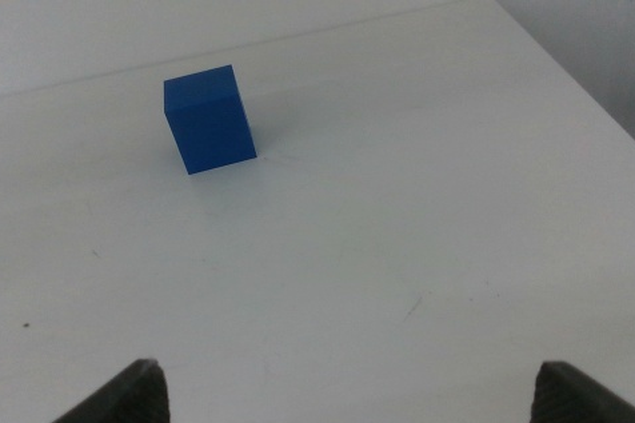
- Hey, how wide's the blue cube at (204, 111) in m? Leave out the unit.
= 0.051
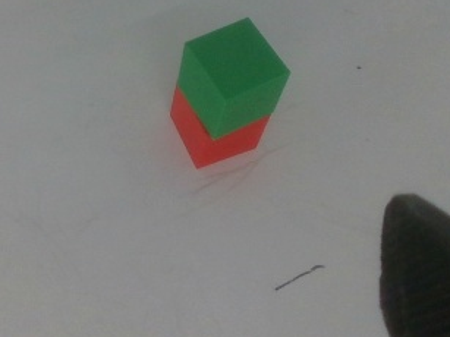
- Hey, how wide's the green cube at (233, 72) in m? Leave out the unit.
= 0.066
